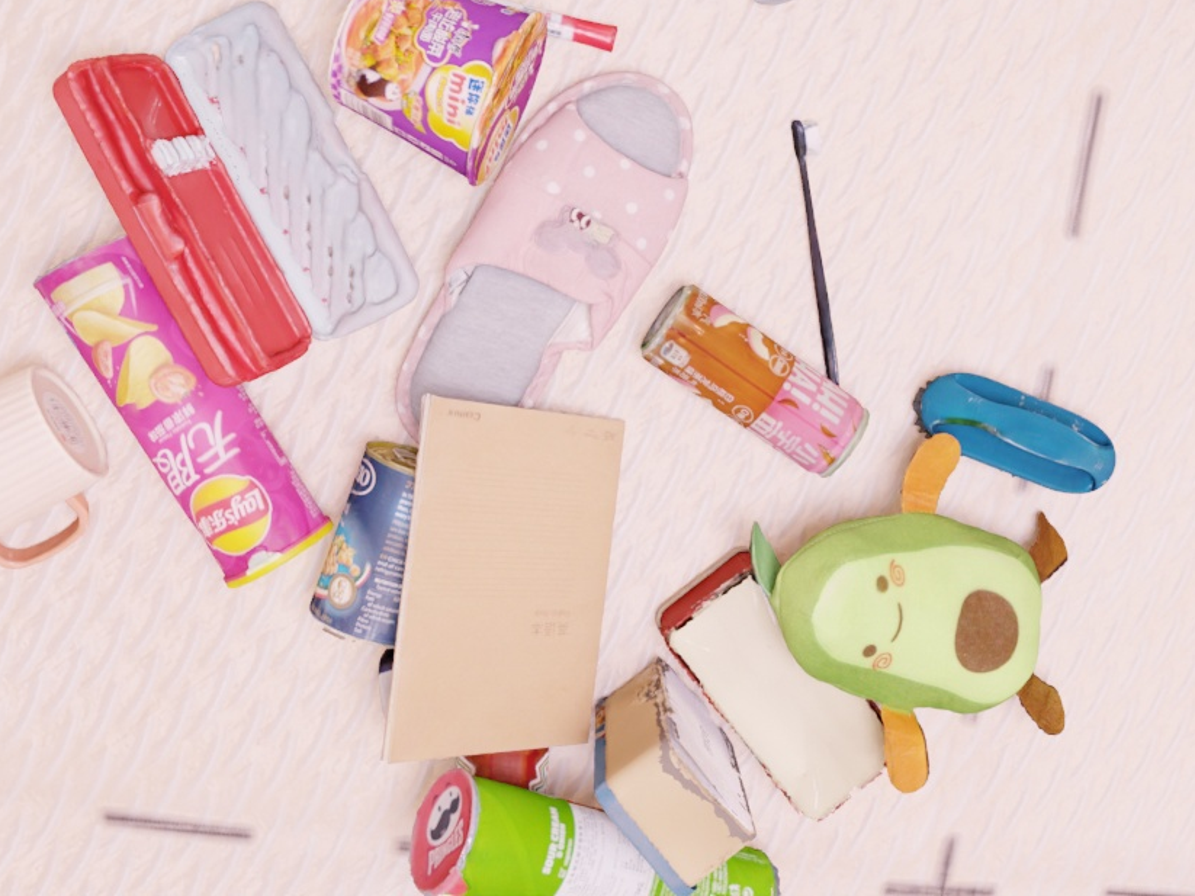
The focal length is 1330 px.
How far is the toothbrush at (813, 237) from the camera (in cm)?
87.7
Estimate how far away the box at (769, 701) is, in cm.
87.4
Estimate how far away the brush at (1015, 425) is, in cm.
88.4
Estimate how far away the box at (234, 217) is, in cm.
77.8
